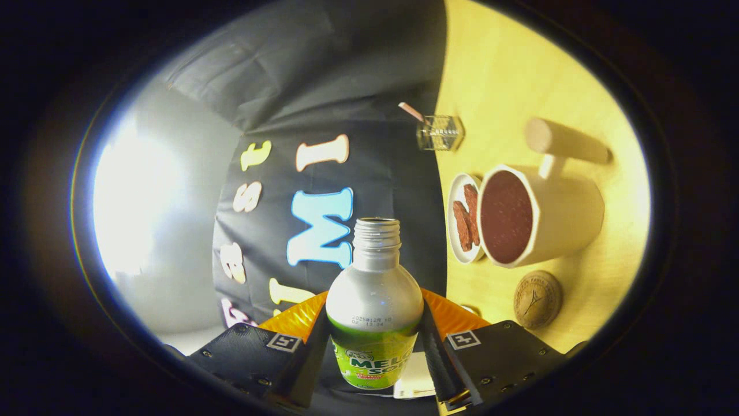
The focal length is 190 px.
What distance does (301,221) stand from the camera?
727 millimetres

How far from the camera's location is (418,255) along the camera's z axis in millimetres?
604

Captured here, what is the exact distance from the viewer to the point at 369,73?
1.917 ft

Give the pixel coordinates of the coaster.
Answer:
(537, 300)

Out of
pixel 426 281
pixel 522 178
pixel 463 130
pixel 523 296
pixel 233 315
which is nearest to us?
pixel 522 178

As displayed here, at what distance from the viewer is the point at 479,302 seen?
0.26 m

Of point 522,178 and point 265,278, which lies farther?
point 265,278

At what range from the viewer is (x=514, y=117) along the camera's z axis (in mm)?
176

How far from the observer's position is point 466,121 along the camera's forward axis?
355mm

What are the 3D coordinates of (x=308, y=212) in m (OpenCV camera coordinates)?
(-0.270, -0.014, 0.733)

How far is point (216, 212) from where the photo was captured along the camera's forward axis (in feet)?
2.98

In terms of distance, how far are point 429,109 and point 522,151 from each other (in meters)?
0.73

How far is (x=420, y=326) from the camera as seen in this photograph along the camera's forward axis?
0.327 feet

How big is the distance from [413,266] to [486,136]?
0.49m

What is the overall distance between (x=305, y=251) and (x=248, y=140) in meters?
1.08

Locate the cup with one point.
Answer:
[540, 216]

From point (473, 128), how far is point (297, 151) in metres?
0.83

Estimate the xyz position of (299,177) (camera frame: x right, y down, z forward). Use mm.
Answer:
(-344, -201, 808)

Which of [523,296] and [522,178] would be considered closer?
[522,178]
